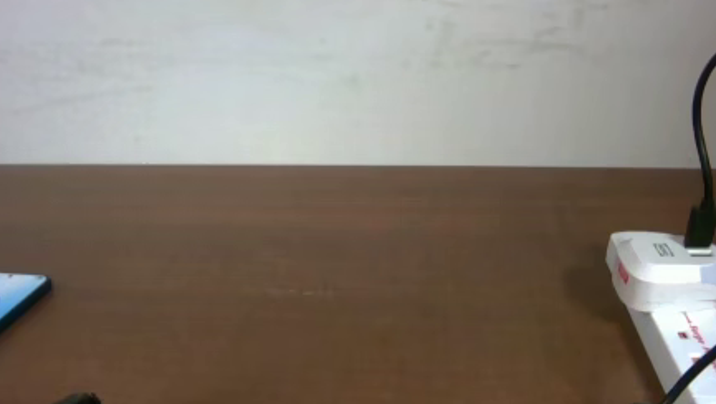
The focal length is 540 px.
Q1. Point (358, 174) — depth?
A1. 0.617 m

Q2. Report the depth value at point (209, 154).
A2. 0.657 m

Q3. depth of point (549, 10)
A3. 0.543 m

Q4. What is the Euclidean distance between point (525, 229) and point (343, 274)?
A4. 0.178 m

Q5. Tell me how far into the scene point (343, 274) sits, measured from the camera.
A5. 0.440 m

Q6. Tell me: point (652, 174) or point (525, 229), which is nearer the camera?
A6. point (525, 229)

